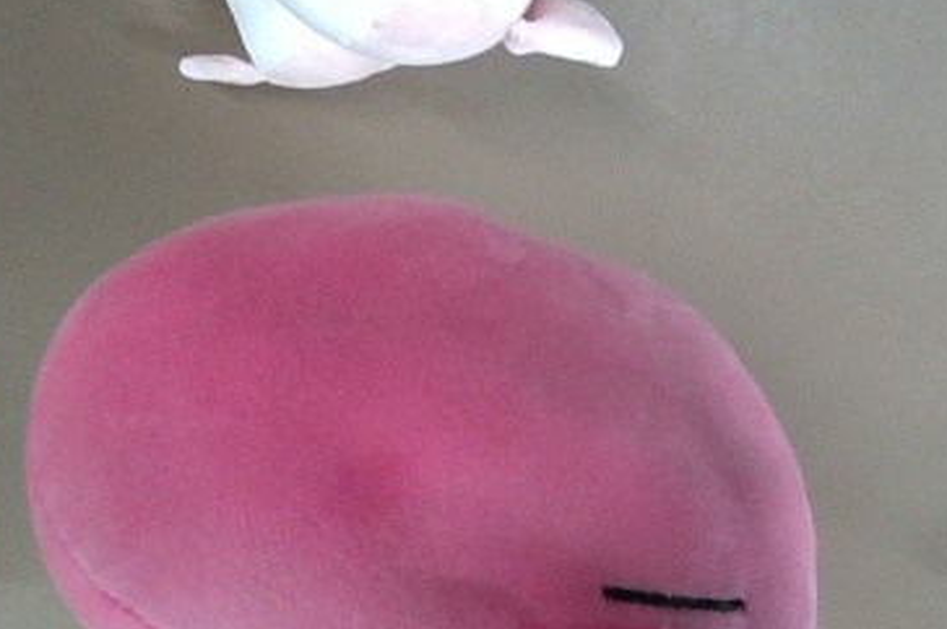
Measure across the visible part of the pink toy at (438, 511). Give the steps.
Real span: about 13.7 cm
Edges: (31, 429), (814, 588)
Apparent span = sqrt((814 - 31)^2 + (588 - 429)^2) = 799 px
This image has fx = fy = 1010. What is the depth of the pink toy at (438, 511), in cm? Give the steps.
Depth = focal length * real span / apparent span = 1010 * 13.7 / 799 = 17.3 cm
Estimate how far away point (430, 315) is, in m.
0.176
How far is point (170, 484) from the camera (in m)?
0.162
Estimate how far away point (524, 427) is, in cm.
17.0
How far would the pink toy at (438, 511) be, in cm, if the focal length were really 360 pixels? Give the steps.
Depth = focal length * real span / apparent span = 360 * 13.7 / 799 = 6.2 cm
